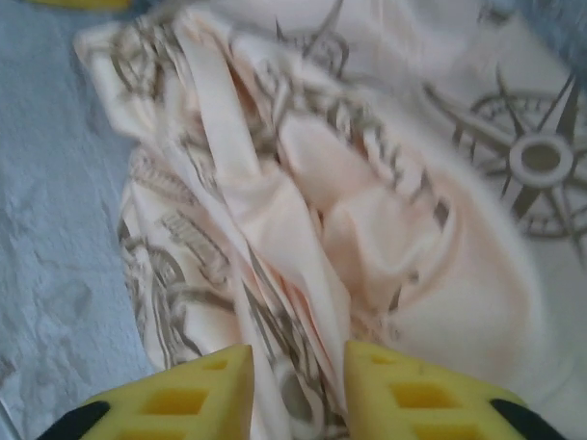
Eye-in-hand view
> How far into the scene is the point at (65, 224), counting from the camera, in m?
0.266 m.
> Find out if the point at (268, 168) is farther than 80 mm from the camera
Yep.
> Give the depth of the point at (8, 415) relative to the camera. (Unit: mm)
Estimated at 231 mm.
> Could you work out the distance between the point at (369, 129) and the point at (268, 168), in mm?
It comes to 42 mm.
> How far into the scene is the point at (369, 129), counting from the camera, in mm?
It's 147 mm away.
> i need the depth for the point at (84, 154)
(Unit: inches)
About 11.1 in from the camera.
